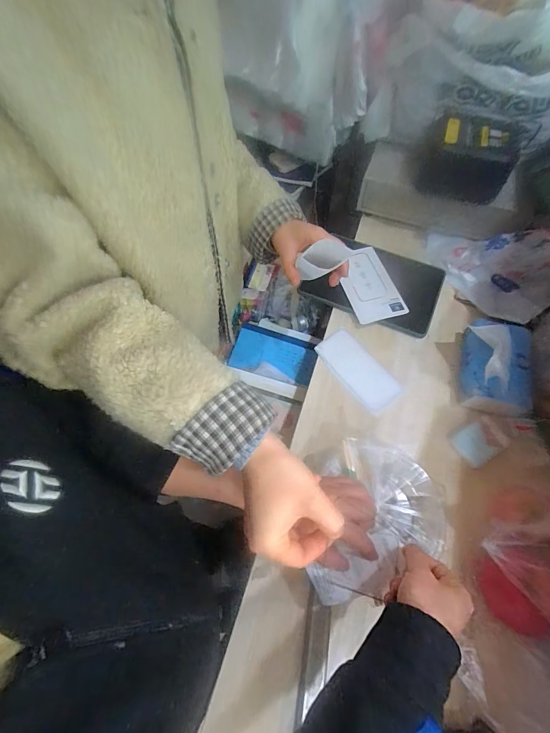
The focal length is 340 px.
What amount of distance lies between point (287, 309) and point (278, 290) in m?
0.04

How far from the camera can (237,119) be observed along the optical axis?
2.967 ft

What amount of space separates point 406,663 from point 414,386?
405 millimetres

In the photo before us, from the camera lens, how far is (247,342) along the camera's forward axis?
0.73 m

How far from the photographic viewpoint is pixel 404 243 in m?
0.78

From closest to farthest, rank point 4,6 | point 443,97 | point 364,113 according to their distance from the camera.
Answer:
point 4,6
point 443,97
point 364,113

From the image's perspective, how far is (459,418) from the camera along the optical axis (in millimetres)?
570

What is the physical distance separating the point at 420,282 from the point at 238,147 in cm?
42.3

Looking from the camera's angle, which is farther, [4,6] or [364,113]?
[364,113]

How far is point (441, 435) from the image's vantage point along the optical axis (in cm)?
56.2

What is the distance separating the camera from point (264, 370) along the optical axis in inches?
27.75

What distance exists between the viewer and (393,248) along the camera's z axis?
0.80m

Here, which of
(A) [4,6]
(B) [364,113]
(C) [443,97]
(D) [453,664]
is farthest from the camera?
(B) [364,113]

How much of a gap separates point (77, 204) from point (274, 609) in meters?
0.52

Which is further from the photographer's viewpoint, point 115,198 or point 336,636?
point 336,636

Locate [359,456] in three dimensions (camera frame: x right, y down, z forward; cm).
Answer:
(11.6, 12.4, 47.4)

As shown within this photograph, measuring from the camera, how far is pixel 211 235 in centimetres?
49.3

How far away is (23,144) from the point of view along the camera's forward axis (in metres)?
0.27

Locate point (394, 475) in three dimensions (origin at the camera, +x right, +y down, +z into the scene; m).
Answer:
(0.159, 0.144, 0.458)

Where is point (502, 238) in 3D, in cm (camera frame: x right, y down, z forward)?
(42.3, -23.8, 64.1)

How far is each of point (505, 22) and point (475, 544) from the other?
2.432ft

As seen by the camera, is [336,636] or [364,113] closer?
[336,636]

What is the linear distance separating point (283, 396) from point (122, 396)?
0.39 meters
